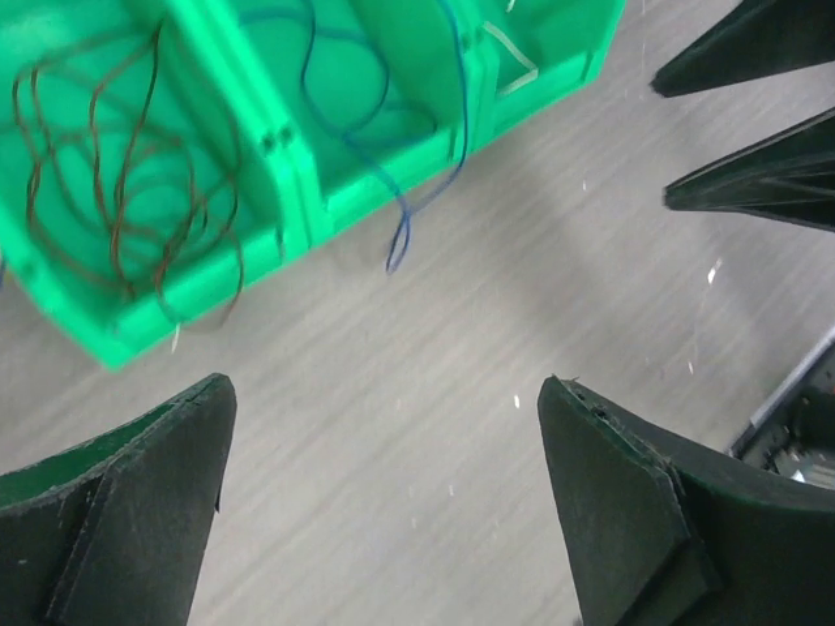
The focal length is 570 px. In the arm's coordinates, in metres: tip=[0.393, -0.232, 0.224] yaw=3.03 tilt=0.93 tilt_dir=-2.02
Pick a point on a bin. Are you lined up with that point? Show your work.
Bin: pixel (283, 162)
Spot straight below the gripper: (258, 339)
Gap right in the image ≈ -0.003 m
Gap up in the image ≈ 0.087 m
Image right, in the arm's axes = (cos(yaw), sin(yaw)) = (cos(3.03), sin(3.03)) = (-0.994, 0.111)
Image up, in the arm's axes = (-sin(yaw), cos(yaw)) = (-0.111, -0.994)
Move = gap right × image right + gap up × image up = -0.003 × (-0.994, 0.111) + 0.087 × (-0.111, -0.994) = (-0.007, -0.087) m
New position = tip + move = (0.393, -0.232) + (-0.007, -0.087) = (0.386, -0.319) m
Distance to move = √((-0.007)² + (-0.087)²) = 0.087 m
Lined up (within 0.02 m)? 0.087 ≥ 0.02, so no
